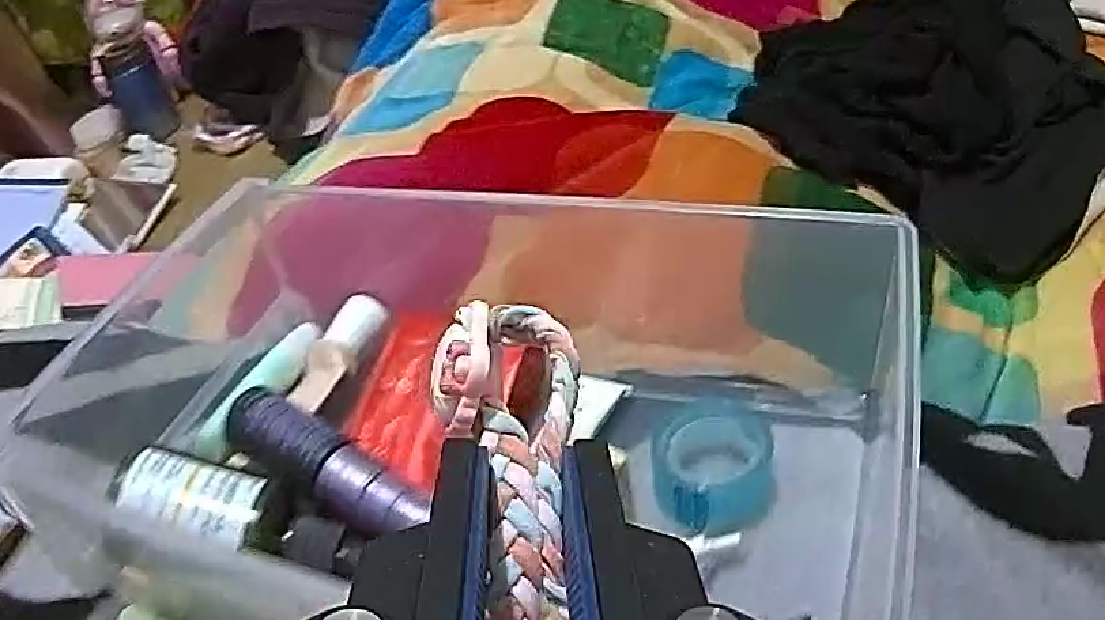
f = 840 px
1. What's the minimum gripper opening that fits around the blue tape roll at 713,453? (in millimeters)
36
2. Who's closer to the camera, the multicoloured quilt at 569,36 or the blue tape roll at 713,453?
blue tape roll
